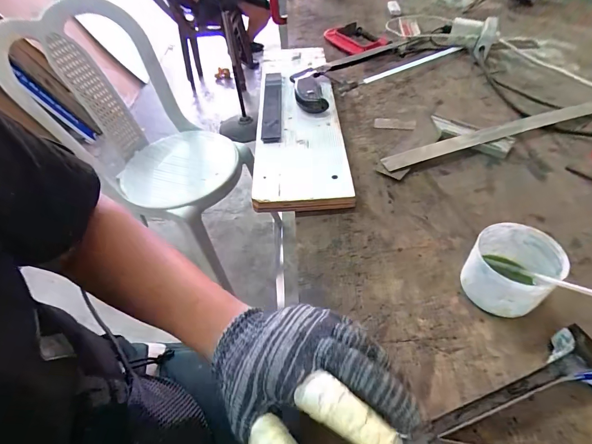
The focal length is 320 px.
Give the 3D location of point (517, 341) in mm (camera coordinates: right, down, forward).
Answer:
(186, 101, 269)

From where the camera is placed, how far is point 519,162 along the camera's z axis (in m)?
0.411

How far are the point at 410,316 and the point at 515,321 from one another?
0.088 meters

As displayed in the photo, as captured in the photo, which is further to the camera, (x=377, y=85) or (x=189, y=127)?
(x=189, y=127)

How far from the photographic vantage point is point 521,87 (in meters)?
0.515

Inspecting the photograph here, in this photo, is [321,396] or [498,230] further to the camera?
[498,230]

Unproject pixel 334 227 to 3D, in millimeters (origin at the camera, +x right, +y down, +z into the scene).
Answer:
(45, 6, 367)

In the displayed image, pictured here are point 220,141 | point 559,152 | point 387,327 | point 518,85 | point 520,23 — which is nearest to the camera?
point 387,327

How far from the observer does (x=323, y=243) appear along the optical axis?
0.354 meters

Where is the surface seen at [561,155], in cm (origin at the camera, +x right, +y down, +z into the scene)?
(34.6, -8.6, 41.5)

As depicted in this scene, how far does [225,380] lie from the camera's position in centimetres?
24.2

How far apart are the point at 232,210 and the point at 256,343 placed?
129.3 centimetres

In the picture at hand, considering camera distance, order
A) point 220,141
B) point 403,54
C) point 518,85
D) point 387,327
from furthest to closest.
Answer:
point 220,141
point 403,54
point 518,85
point 387,327

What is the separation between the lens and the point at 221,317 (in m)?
0.284

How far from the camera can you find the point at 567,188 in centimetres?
37.8

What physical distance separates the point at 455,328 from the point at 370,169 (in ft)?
0.735

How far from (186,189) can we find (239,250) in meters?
0.407

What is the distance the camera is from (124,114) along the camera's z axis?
1105mm

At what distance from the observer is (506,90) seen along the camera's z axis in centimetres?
53.0

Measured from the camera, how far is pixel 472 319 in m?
0.282

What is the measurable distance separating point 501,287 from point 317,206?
200 millimetres

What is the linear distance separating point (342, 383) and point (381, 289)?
123 millimetres

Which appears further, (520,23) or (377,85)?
(520,23)
